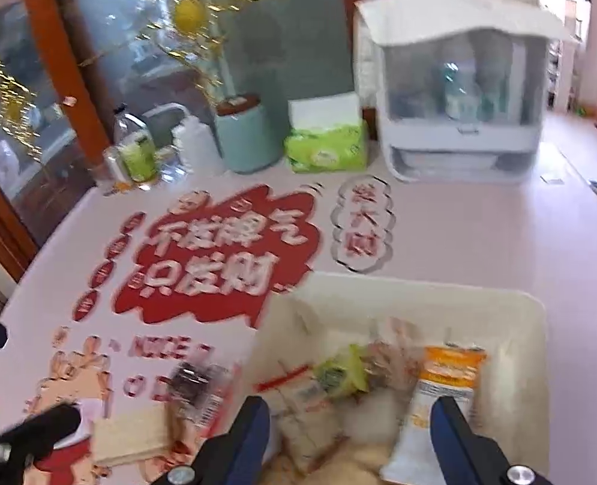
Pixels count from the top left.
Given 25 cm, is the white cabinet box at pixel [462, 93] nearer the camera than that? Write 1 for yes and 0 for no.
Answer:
0
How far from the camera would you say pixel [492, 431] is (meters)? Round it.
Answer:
0.26 m
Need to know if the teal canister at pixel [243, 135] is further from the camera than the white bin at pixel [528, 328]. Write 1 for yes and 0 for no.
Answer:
1
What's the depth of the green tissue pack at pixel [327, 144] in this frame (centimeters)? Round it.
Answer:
60 cm
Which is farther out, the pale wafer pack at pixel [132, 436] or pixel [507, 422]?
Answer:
The pale wafer pack at pixel [132, 436]
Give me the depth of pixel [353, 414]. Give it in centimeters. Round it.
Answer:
31 cm
